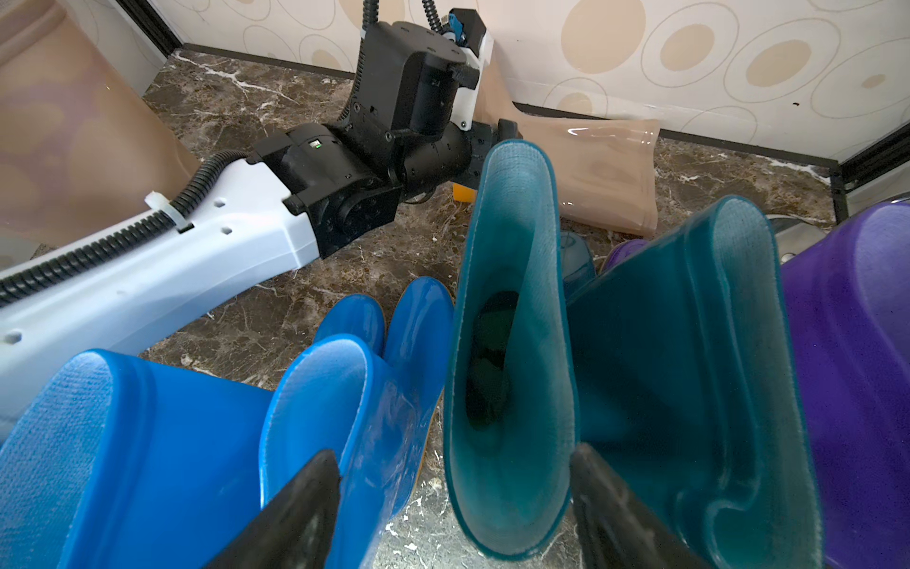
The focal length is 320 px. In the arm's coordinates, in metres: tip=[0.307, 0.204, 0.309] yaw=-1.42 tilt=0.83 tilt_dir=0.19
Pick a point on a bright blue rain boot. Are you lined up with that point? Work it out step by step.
Bright blue rain boot: at (131, 481)
Where the gripper would land if it went straight down: (458, 454)
Error right in the picture: about -0.135 m
Error up in the picture: about -0.012 m
Picture right, in the arm's axes = (cos(yaw), sin(yaw)) = (cos(-1.42), sin(-1.42)) = (0.150, -0.989)
Picture up, in the arm's axes = (-sin(yaw), cos(yaw)) = (0.989, 0.150)
Move = error right * picture right + error up * picture up = -0.135 * (0.150, -0.989) + (-0.012) * (0.989, 0.150) = (-0.032, 0.132) m
Target = tip + move = (0.307, 0.204) + (-0.032, 0.132) = (0.275, 0.336) m
Distance to move = sqrt((-0.032)^2 + 0.132^2) = 0.136 m
Lined up (within 0.02 m)? 0.136 >= 0.02, so no
